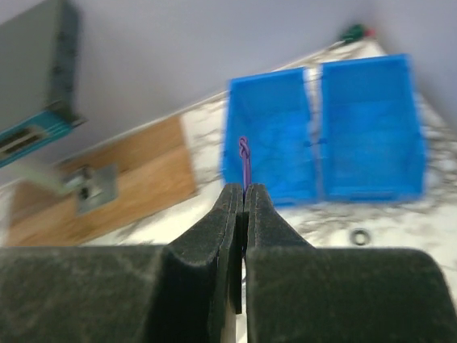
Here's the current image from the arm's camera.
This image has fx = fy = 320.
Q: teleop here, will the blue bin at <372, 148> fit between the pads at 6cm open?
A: no
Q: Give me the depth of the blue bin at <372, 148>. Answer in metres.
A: That's 0.588m.
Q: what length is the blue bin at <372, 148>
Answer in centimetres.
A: 24.8cm or so.
